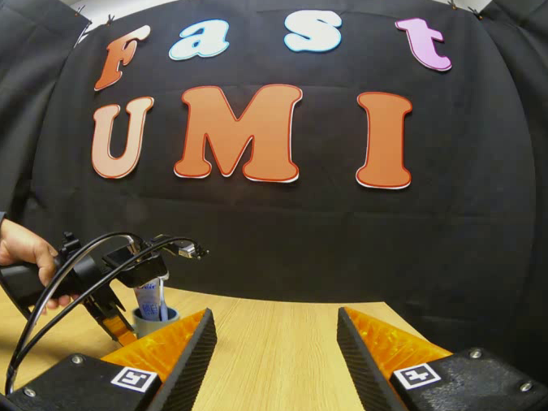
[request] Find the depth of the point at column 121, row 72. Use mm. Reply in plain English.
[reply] The point at column 121, row 72 lies at roughly 702 mm from the camera.
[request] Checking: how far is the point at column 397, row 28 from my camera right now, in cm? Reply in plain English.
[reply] The depth of the point at column 397, row 28 is 54.2 cm.
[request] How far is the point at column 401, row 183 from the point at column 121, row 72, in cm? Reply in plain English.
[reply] From the point at column 401, row 183 to the point at column 121, row 72 it is 99.4 cm.
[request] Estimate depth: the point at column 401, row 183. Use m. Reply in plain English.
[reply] In this image, the depth of the point at column 401, row 183 is roughly 0.575 m.
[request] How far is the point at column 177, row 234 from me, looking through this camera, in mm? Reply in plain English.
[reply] From the viewpoint of this photo, the point at column 177, row 234 is 690 mm away.
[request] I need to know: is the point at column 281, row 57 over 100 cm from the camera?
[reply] no
